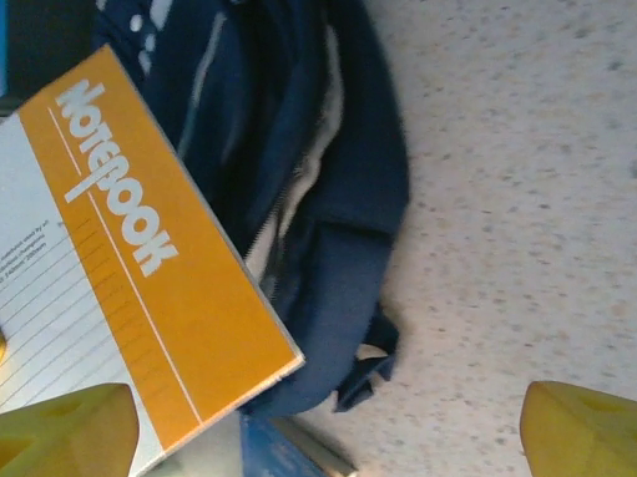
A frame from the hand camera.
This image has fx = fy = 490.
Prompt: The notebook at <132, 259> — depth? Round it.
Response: 21cm.

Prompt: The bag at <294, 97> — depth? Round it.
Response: 23cm.

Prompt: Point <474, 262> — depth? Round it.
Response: 22cm.

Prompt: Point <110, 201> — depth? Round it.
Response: 22cm.

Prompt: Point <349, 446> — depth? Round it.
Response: 31cm.

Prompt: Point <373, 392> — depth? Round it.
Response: 28cm.

